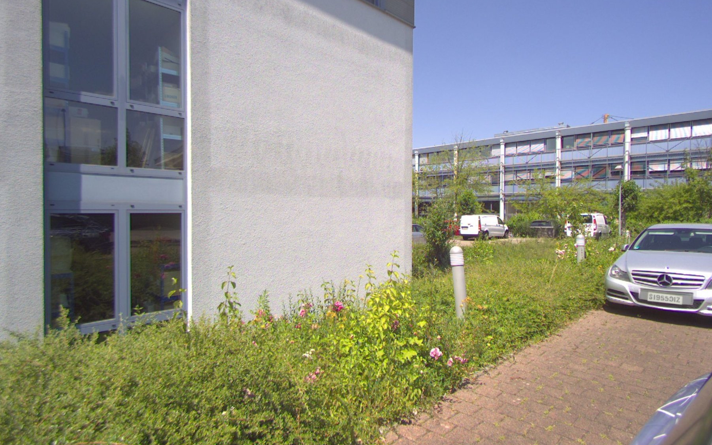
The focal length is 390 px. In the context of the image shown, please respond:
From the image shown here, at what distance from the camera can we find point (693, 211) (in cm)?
2551

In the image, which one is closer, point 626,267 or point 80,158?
point 80,158

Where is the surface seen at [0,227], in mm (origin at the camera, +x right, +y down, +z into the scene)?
(-4449, 60, 4907)

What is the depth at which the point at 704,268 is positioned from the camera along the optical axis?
5585 mm

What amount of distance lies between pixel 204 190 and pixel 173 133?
1.03 metres

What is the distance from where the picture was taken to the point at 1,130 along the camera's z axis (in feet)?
16.0

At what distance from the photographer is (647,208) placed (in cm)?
2744

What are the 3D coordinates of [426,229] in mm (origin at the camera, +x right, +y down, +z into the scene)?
(2917, 294, 16285)

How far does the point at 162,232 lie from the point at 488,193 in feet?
142

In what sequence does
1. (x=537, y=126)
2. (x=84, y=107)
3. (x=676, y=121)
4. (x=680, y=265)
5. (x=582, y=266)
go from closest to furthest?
(x=680, y=265), (x=84, y=107), (x=582, y=266), (x=676, y=121), (x=537, y=126)

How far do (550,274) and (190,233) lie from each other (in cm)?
633

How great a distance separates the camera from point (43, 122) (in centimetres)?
524

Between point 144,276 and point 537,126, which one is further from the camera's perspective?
point 537,126

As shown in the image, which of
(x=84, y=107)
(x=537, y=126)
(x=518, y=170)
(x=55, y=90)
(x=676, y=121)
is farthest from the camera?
(x=537, y=126)

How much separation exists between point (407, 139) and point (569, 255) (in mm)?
4611

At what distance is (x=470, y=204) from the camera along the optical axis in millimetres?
32160

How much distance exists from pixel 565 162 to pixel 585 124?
3.92 meters

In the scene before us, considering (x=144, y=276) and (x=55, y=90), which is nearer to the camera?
(x=55, y=90)

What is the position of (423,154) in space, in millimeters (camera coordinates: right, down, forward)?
(7642, -7344, 44068)

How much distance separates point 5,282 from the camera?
4.93 metres

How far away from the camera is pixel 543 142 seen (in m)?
41.9

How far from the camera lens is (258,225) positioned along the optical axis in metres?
7.32

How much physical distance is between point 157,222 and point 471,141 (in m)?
38.0
